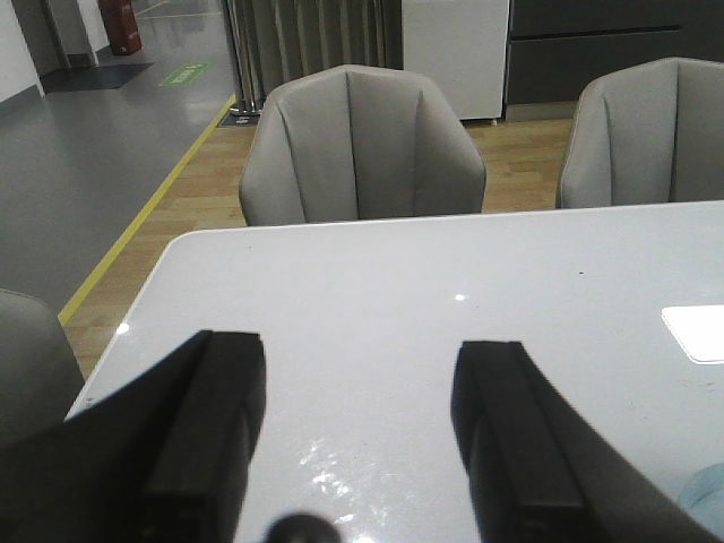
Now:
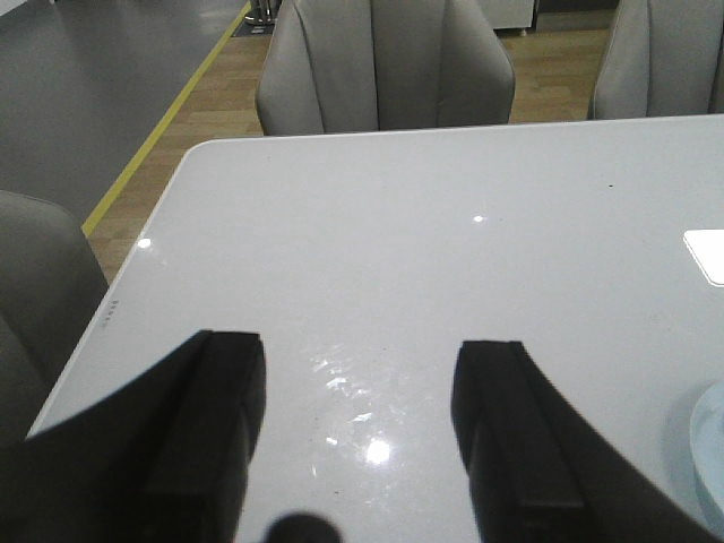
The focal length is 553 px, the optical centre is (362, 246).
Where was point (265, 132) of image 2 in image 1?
[247, 222]
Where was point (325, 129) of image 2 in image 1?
[306, 219]
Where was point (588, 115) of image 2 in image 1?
[556, 204]
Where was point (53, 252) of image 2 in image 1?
[29, 347]
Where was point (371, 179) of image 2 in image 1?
[351, 267]
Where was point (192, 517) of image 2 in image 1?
on the gripper
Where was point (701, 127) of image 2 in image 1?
[663, 215]
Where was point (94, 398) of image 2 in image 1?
hidden
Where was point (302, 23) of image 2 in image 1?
[284, 120]
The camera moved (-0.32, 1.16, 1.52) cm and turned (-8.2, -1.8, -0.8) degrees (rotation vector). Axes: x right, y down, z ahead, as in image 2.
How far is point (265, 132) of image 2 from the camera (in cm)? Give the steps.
In image 1: (247, 222)
Lens distortion: small
Without the rotation = (247, 222) rotated by (8.2, 1.8, 0.8) degrees = (264, 141)
Shift in y = 141 − 132 = 9 px, too small to triangulate
Depth ≈ 105.4 cm
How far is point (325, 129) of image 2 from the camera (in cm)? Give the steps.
In image 1: (306, 219)
Lens distortion: small
Without the rotation = (306, 219) rotated by (8.2, 1.8, 0.8) degrees = (324, 138)
Shift in y = 138 − 129 = 9 px, too small to triangulate
Depth ≈ 113.1 cm
